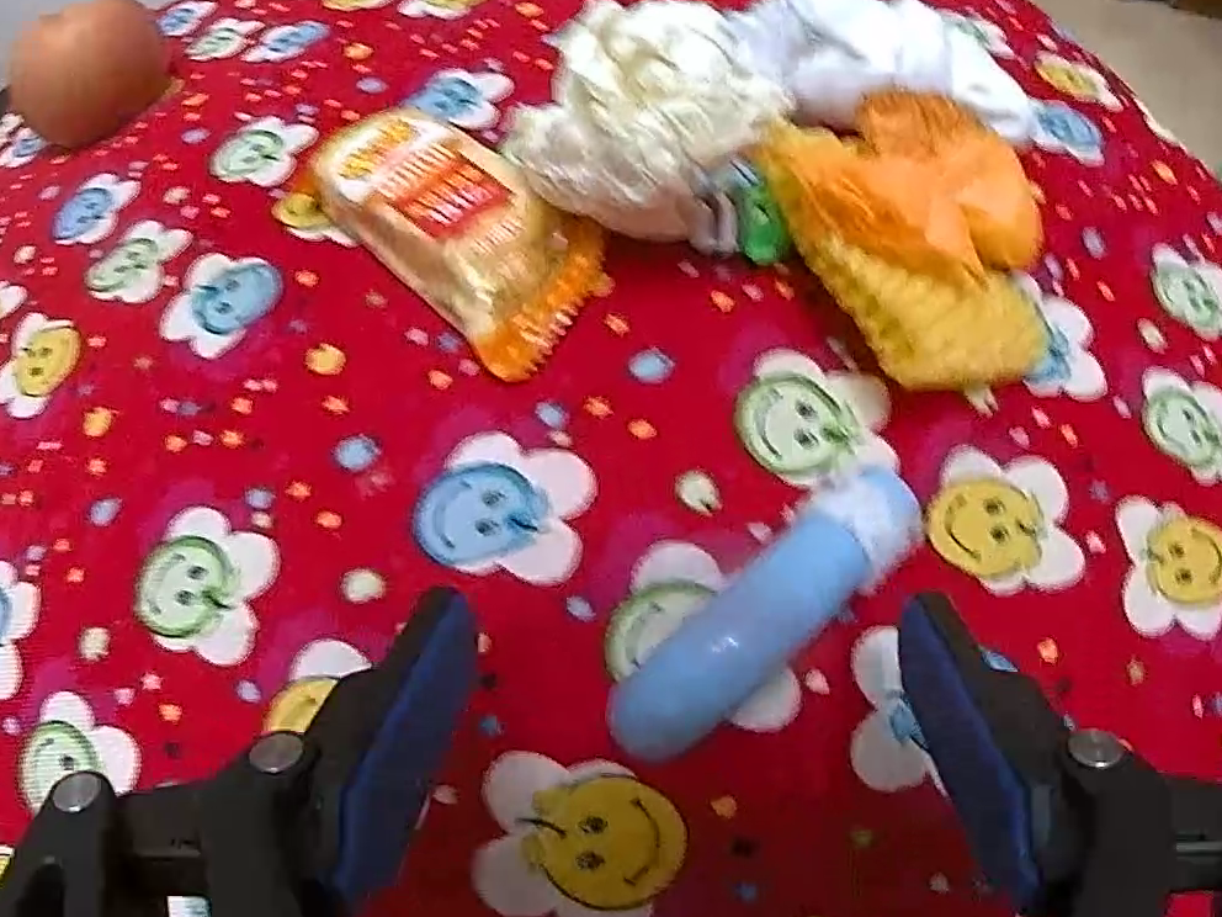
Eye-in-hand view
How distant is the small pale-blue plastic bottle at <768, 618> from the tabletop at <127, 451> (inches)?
The small pale-blue plastic bottle at <768, 618> lies at a distance from the tabletop at <127, 451> of about 6.5in.
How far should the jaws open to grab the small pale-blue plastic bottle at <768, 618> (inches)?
To fit around the small pale-blue plastic bottle at <768, 618>, the fingers should spread 0.7in.
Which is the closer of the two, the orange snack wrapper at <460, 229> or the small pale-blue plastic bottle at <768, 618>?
Of the orange snack wrapper at <460, 229> and the small pale-blue plastic bottle at <768, 618>, the lower depth value goes to the small pale-blue plastic bottle.
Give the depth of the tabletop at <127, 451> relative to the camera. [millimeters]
The tabletop at <127, 451> appears at a camera distance of 158mm.
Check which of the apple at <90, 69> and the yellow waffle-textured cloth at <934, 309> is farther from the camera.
For the apple at <90, 69> versus the yellow waffle-textured cloth at <934, 309>, the deeper object is the apple.
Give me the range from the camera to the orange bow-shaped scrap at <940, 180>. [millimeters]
The estimated depth of the orange bow-shaped scrap at <940, 180> from the camera is 174mm.
